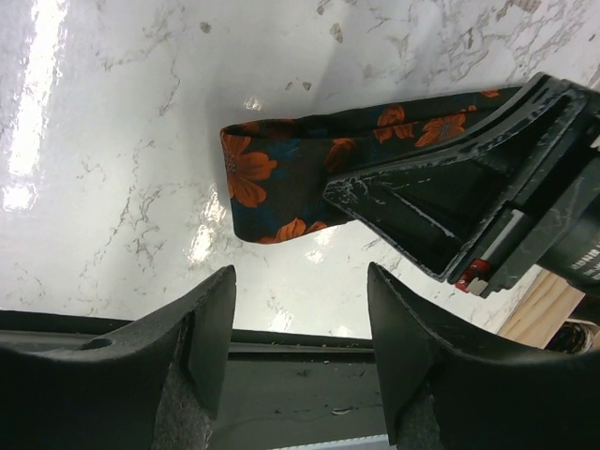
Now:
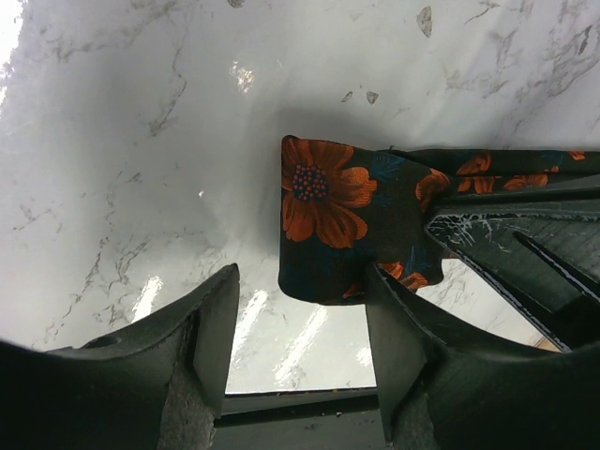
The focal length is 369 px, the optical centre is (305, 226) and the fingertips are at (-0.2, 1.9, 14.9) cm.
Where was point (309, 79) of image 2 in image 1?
[260, 75]
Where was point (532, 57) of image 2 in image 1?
[429, 52]
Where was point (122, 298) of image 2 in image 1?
[144, 233]
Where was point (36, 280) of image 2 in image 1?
[89, 216]
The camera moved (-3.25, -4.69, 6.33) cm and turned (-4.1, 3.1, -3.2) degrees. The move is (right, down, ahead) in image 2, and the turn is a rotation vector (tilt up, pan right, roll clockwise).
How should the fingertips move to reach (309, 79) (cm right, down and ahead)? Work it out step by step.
In image 1: (260, 75)
Lens distortion: small
With the camera's turn undone = (260, 75) rotated by (4.1, -3.1, 3.2) degrees = (247, 39)
Parallax in x = 247 - 309 = -62 px
Pixels from centre = 247 - 305 = -58 px
Depth = (focal length · move right - pixels from centre · move ahead) / parallax = (369 · (-3.25) - (-58) · 6.33) / (-62) = (-1199.25 - (-367.14)) / (-62) = -832.11 / (-62) = 13.4 cm
Right of the camera = (x - centre x) · depth / focal length = (309 - 305) · 13.4 / 369 = 0.1 cm
Down from the camera = (y - centre y) · depth / focal length = (79 - 226) · 13.4 / 369 = -5.3 cm
Offset = (right, down, depth) - fingertips = (0.1, -5.3, 13.4) - (-0.2, 1.9, 14.9) = (0.3, -7.2, -1.5) cm
Is that point where the fingertips would close? no
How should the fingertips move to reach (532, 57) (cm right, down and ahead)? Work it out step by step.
In image 1: (429, 52)
Lens distortion: small
With the camera's turn undone = (429, 52) rotated by (4.1, -3.1, 3.2) degrees = (422, 29)
Parallax in x = 422 - 532 = -110 px
Pixels from centre = 422 - 305 = 117 px
Depth = (focal length · move right - pixels from centre · move ahead) / parallax = (369 · (-3.25) - 117 · 6.33) / (-110) = (-1199.25 - 740.61) / (-110) = -1939.86 / (-110) = 17.6 cm
Right of the camera ≈ 11.0 cm
Down from the camera ≈ -8.2 cm
Offset = (right, down, depth) - fingertips = (11.0, -8.2, 17.6) - (-0.2, 1.9, 14.9) = (11.2, -10.1, 2.7) cm
Is that point where the fingertips would close? no
